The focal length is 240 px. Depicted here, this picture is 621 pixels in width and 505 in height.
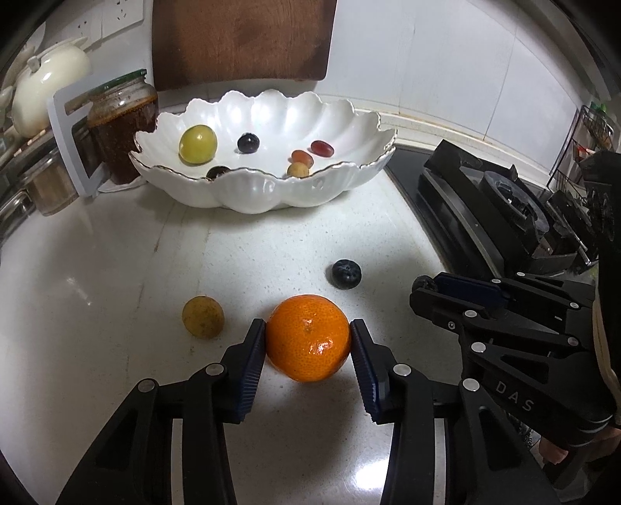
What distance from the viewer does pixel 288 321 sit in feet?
0.354

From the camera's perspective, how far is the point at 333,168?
0.143m

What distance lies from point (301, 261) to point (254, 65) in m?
0.302

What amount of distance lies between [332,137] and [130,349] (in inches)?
13.11

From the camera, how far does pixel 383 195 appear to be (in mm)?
253

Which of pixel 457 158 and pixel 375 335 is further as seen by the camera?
pixel 457 158

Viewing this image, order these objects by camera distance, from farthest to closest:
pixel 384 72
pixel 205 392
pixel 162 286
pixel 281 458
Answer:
pixel 384 72 > pixel 162 286 > pixel 281 458 > pixel 205 392

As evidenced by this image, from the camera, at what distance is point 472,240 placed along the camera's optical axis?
215 millimetres

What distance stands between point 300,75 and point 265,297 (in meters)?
0.321

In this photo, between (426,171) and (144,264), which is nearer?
(144,264)

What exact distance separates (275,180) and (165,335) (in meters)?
0.126

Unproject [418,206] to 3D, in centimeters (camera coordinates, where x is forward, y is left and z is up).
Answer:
(24.3, -12.5, 6.5)

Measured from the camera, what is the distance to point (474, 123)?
368 millimetres

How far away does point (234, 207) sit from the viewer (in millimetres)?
167

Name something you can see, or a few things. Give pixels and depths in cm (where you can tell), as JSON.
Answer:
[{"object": "white teapot", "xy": [47, 86]}, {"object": "jar", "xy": [122, 121]}, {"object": "yellow-green fruit", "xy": [197, 144], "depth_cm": 22.7}, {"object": "small yellow-brown fruit", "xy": [203, 317], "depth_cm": 12.6}, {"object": "blueberry", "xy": [346, 274], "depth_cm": 16.5}, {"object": "orange mandarin", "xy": [307, 337], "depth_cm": 10.4}]

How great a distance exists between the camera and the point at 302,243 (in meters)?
0.196

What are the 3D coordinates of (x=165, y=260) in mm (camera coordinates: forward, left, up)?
(173, 118, 3)

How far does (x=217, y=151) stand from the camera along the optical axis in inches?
10.68
